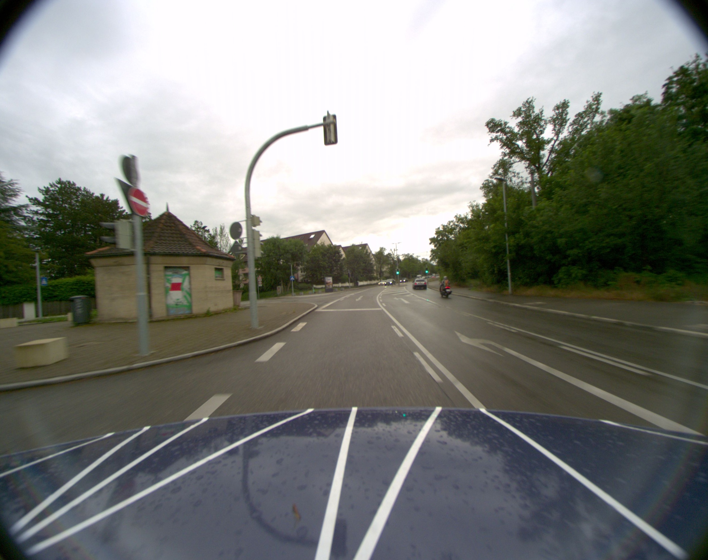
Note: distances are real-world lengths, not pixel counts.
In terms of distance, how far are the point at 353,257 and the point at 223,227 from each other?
3059 centimetres

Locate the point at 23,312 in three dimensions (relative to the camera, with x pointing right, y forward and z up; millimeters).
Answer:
(-25609, 19213, -2292)

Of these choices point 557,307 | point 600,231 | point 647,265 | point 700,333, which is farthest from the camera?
point 600,231

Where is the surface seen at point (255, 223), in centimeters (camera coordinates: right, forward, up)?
(-329, 819, 194)

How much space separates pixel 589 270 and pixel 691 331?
27.9ft

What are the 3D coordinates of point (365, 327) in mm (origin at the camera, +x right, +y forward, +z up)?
(348, 8674, -1553)

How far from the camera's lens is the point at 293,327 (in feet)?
30.0

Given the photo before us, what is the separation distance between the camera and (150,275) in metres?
9.38

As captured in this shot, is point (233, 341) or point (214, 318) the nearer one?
point (233, 341)

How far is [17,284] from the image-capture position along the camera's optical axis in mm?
22350

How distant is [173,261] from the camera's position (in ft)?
32.0

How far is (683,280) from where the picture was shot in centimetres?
1026

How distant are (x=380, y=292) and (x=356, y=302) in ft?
39.9

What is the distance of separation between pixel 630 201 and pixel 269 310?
1764cm

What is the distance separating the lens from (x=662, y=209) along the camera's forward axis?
10587mm

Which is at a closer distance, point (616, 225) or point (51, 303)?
point (616, 225)

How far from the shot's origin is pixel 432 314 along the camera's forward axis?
1117 centimetres

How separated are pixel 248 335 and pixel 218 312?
4.70 meters

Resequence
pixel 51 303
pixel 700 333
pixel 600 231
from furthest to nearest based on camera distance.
pixel 51 303 → pixel 600 231 → pixel 700 333

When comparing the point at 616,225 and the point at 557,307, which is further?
the point at 616,225

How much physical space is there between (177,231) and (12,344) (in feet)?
19.7

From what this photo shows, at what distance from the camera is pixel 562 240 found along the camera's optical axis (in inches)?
621

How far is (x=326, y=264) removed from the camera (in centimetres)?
4848
